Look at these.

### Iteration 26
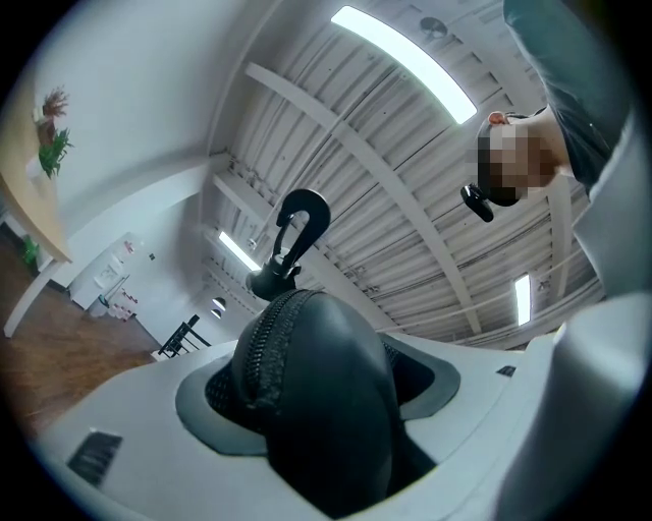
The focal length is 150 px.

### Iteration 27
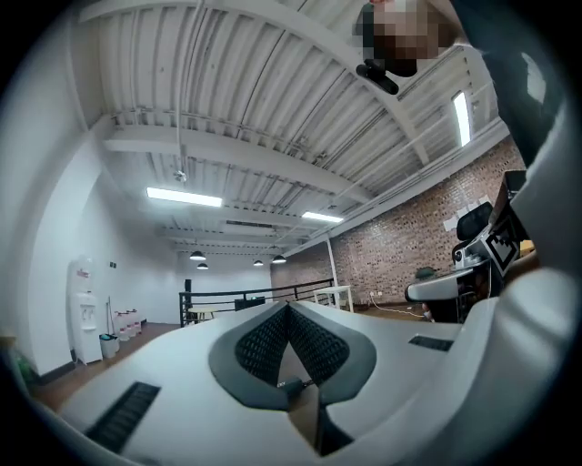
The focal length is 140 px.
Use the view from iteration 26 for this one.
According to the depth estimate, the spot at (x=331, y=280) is 2.4m from the camera.
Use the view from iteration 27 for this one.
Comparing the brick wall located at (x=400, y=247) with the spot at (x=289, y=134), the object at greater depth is the brick wall located at (x=400, y=247).
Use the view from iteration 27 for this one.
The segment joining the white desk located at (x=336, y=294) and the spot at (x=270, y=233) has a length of 2.6m.
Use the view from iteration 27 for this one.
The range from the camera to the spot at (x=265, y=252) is 6.2m.
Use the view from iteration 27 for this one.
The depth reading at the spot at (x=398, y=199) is 2.9m.
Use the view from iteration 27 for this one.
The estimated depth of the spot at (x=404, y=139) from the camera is 1.7m.
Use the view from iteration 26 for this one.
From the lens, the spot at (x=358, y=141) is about 1.1m away.
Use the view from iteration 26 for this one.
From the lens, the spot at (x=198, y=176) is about 1.6m away.
